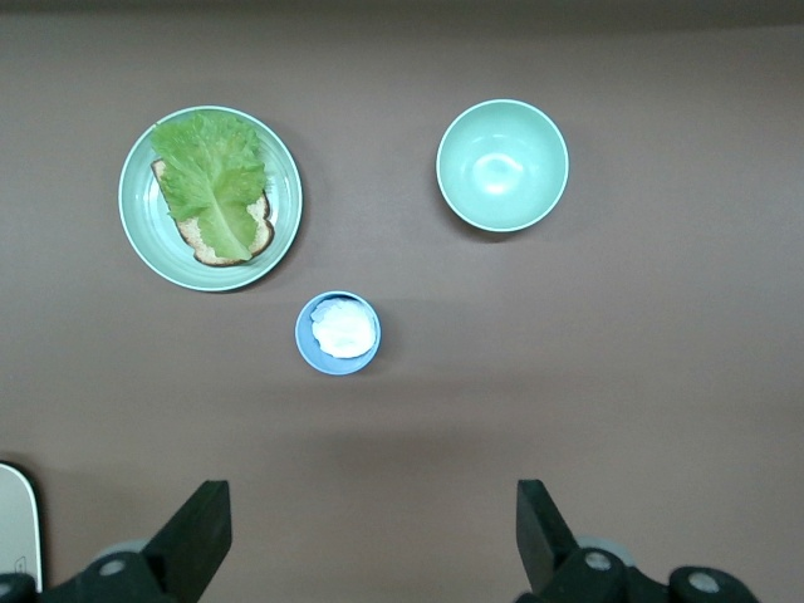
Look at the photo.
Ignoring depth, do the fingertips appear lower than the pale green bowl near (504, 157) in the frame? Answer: yes
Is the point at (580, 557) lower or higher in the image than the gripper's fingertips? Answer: lower
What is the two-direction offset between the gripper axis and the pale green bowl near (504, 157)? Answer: right by 118 mm, up by 193 mm
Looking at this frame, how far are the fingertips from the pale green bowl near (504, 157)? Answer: 449 mm
